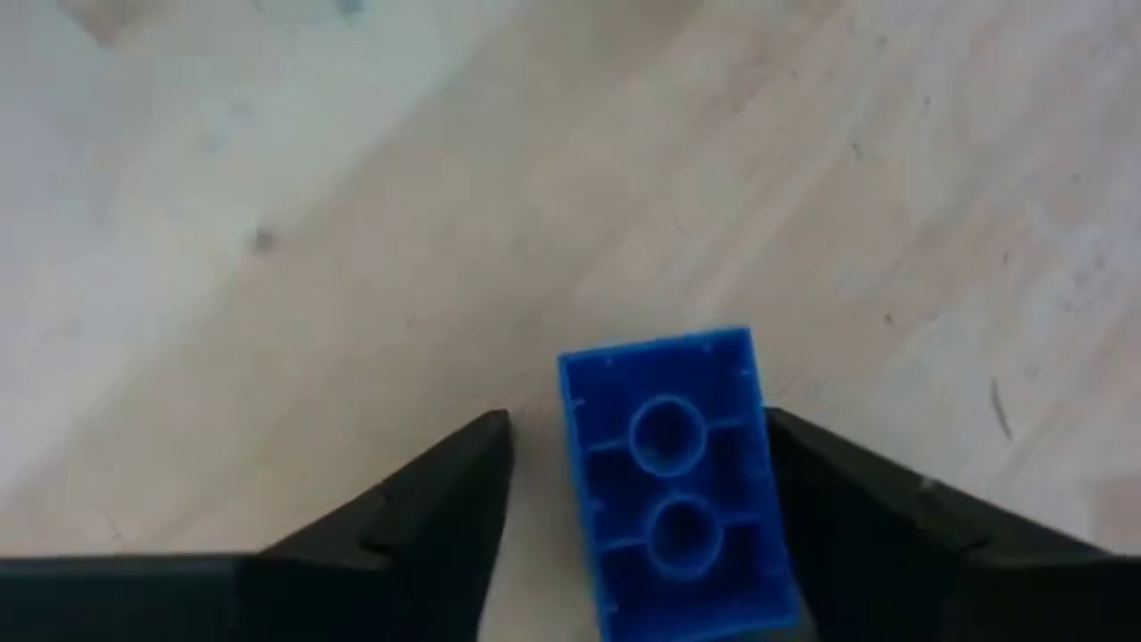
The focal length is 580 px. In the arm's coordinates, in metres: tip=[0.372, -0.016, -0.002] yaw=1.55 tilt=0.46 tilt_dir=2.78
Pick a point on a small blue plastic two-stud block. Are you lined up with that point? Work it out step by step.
Small blue plastic two-stud block: at (674, 482)
Spot straight below the gripper: (628, 427)
Offset right in the image ≈ 0.004 m
Offset up in the image ≈ -0.008 m
Image right, in the arm's axes = (cos(yaw), sin(yaw)) = (cos(1.55), sin(1.55)) = (0.021, 1.000)
Image up, in the arm's axes = (-sin(yaw), cos(yaw)) = (-1.000, 0.021)
Move = offset right × image right + offset up × image up = 0.004 × (0.021, 1.000) + (-0.008) × (-1.000, 0.021) = (0.008, 0.004) m
Goal = tip + move = (0.372, -0.016) + (0.008, 0.004) = (0.380, -0.012) m
Distance to move = √(0.008² + 0.004²) = 0.009 m
Lined up (within 0.02 m)? 0.009 < 0.02, so yes
